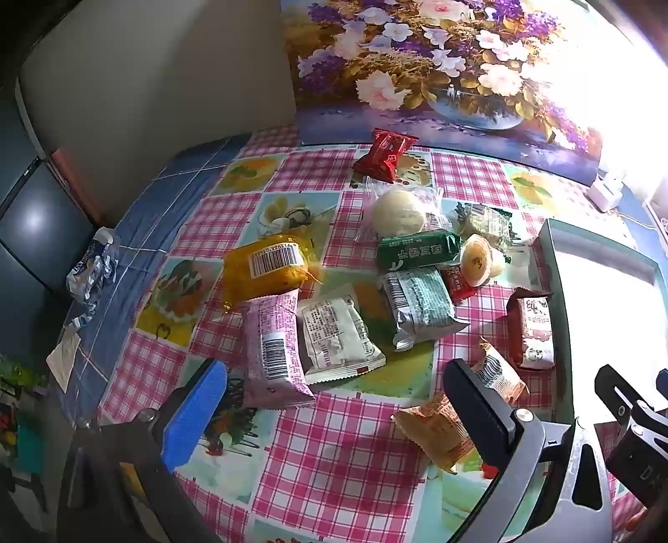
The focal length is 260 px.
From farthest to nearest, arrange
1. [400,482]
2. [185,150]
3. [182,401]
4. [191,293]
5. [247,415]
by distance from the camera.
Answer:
1. [185,150]
2. [191,293]
3. [247,415]
4. [400,482]
5. [182,401]

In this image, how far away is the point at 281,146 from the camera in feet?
1.465

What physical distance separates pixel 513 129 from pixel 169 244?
0.601 meters

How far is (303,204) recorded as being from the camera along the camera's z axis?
33.2 centimetres

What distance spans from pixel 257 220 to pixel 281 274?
0.139 m

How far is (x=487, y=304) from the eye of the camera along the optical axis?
21.6 cm

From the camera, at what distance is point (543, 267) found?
22.2cm

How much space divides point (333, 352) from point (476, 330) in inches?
5.18

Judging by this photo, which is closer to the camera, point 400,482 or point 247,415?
point 400,482

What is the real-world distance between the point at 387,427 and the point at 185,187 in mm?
540

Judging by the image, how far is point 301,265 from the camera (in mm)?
232

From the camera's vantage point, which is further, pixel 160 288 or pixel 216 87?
pixel 216 87

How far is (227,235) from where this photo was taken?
1.074 feet

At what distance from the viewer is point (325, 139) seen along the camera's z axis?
410 millimetres

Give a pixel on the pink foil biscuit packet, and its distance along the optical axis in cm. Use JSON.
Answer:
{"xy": [273, 347], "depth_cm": 19.1}

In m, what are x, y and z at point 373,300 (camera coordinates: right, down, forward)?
(0.038, 0.013, 0.240)

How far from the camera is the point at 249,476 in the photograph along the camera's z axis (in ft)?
0.548

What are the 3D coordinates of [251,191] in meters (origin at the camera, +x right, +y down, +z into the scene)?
(-0.130, -0.151, 0.373)
